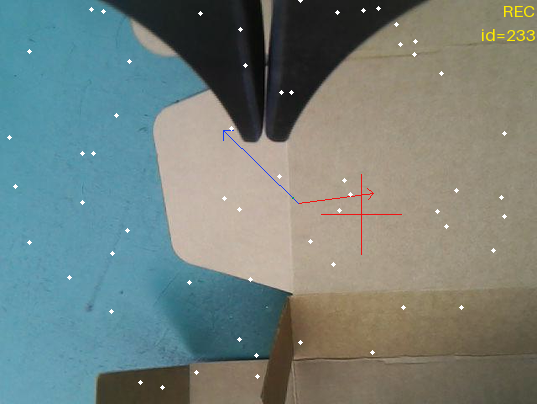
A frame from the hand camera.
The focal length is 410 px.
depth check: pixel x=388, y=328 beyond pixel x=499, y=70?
Yes.
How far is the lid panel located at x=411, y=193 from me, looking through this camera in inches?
From the lens, the lid panel located at x=411, y=193 is about 12.1 in away.
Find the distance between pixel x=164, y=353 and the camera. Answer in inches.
Seen from the camera, pixel x=164, y=353 lies at a depth of 16.3 in.
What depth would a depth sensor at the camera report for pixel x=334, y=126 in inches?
The camera sees pixel x=334, y=126 at a depth of 11.4 in.
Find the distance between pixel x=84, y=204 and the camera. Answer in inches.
The estimated depth of pixel x=84, y=204 from the camera is 13.3 in.
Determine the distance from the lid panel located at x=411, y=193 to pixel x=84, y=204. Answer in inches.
In the real scene, the lid panel located at x=411, y=193 and pixel x=84, y=204 are separated by 10.0 in, point to point.
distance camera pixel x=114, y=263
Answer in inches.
Pixel x=114, y=263 has a depth from the camera of 14.3 in.
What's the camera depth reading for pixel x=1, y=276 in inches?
The distance from the camera to pixel x=1, y=276 comes out to 14.8 in.
